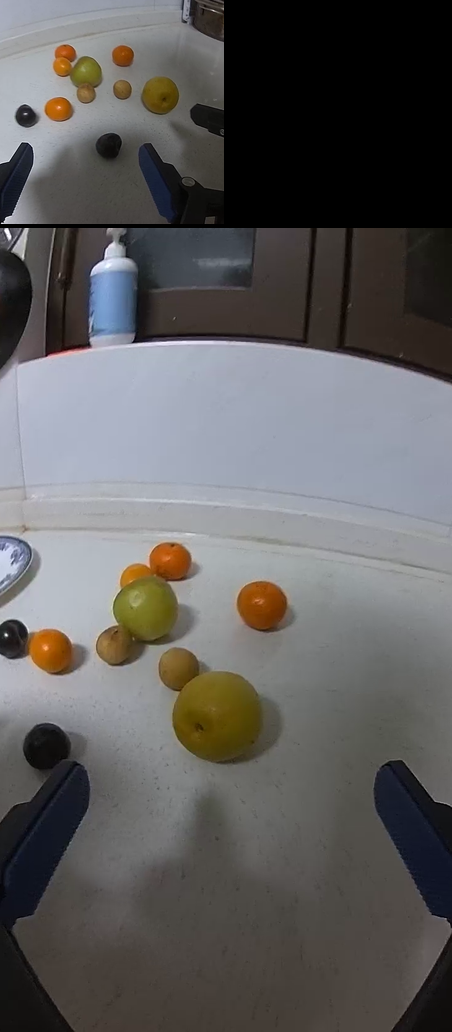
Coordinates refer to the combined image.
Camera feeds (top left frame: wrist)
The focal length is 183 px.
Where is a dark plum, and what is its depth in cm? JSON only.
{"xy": [108, 145], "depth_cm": 17.9}
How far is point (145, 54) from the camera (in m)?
0.368
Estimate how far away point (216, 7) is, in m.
0.372
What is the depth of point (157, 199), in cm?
7.5
